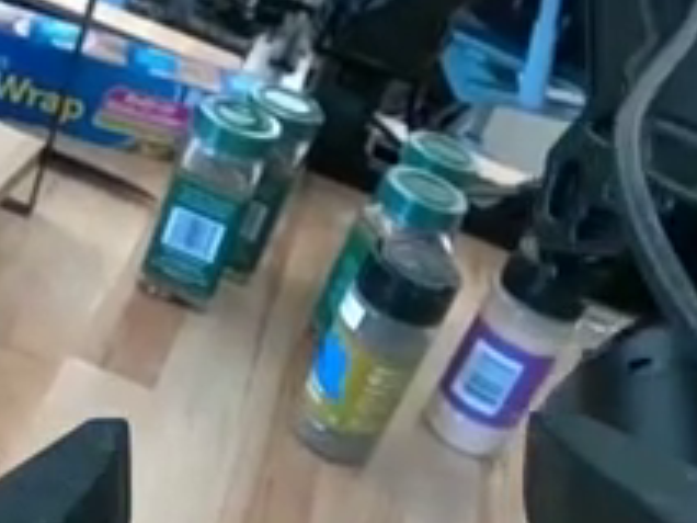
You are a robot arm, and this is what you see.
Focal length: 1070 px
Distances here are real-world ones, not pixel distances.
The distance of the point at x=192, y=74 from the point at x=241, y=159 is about 0.195 metres.
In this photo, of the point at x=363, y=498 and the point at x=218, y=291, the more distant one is the point at x=218, y=291.
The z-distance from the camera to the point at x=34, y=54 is 0.663 metres.
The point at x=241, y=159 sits 0.537 metres from the camera.
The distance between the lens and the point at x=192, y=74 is 0.709 metres.
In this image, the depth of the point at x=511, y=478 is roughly 0.557 metres.
